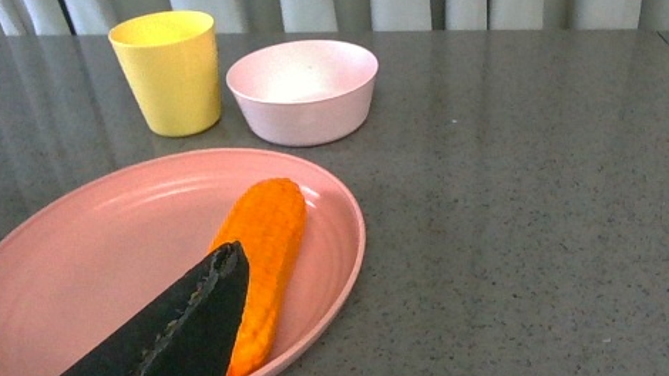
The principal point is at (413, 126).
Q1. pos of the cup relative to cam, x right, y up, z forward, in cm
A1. (-17.8, 5.5, 40.4)

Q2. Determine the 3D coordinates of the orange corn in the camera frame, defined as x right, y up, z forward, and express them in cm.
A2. (-7.9, -5.0, 30.3)

